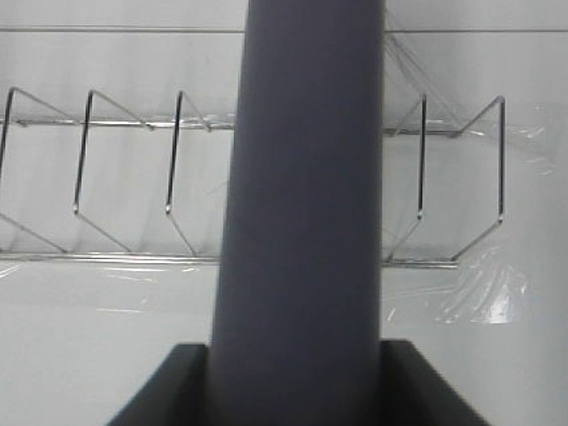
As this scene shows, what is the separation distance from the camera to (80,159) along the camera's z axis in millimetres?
397

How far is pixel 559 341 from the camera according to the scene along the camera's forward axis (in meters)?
0.377

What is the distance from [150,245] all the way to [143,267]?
0.014 metres

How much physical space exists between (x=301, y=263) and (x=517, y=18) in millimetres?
361

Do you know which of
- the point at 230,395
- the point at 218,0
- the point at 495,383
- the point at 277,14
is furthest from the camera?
the point at 218,0

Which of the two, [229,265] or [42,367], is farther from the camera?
[42,367]

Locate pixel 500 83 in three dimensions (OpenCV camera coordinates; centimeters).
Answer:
(13.0, -7.8, 40.4)

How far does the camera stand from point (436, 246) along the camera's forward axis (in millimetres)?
387

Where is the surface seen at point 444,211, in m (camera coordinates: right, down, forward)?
(0.094, -0.001, 0.391)

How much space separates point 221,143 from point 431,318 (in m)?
0.160

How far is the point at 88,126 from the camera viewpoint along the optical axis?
0.402m

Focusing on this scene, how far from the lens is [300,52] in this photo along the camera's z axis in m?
0.116

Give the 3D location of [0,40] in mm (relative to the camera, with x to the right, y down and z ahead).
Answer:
(-172, -105, 412)

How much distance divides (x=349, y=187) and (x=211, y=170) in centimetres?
29.3

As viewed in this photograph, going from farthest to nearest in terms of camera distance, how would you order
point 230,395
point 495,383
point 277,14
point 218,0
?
1. point 218,0
2. point 495,383
3. point 277,14
4. point 230,395

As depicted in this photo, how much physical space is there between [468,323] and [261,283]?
0.986 feet

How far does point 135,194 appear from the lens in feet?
1.295

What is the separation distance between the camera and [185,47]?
16.13 inches

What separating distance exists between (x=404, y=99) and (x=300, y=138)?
0.306 m

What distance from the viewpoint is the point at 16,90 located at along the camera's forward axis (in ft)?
1.315

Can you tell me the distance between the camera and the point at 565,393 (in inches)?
14.63

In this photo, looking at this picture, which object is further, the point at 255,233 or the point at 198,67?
the point at 198,67

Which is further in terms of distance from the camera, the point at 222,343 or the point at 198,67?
the point at 198,67
